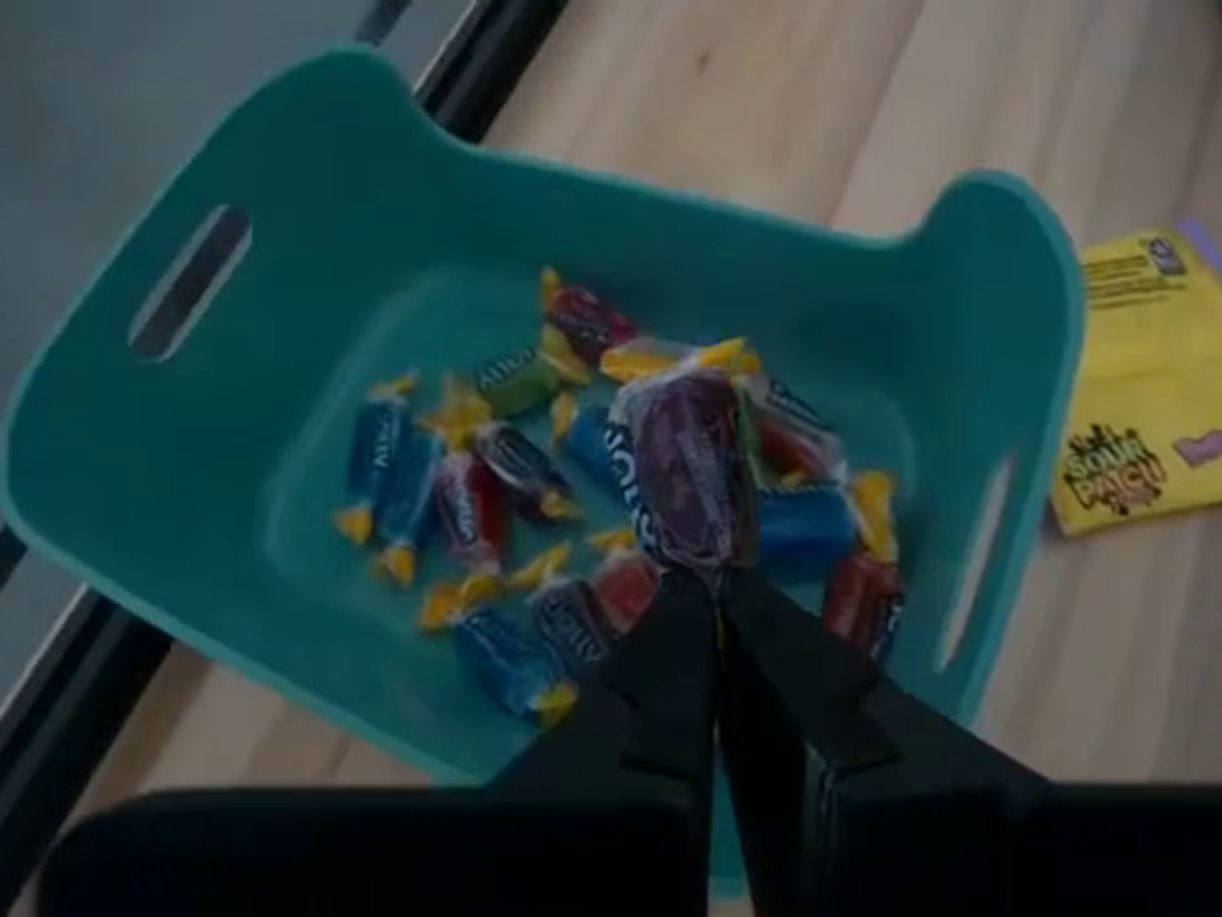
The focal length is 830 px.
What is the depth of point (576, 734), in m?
0.064
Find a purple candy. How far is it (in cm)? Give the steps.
Pixel: (693, 477)
Edge pixels: (667, 372), (697, 573)
Span in pixels = √((697 − 667)² + (573 − 372)²) = 203 px
Real span ≈ 2.7 cm
Distance from the camera = focal length × real span ÷ span in pixels = 830 × 2.7 ÷ 203 = 11.0 cm
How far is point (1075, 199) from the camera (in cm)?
24.6
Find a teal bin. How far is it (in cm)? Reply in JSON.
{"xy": [138, 447], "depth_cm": 20.1}
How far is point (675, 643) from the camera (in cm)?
8.1
